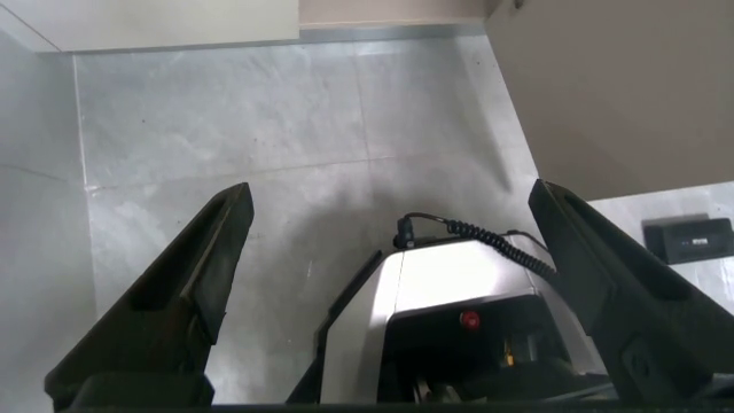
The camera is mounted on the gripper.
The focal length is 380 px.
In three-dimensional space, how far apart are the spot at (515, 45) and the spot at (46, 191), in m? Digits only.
0.849
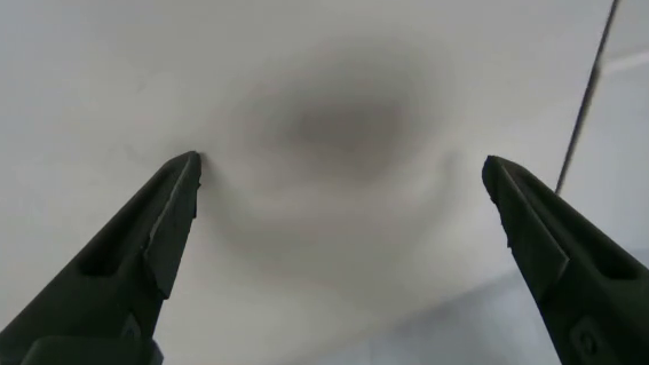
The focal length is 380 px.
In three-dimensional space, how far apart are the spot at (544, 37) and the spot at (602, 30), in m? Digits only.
0.026
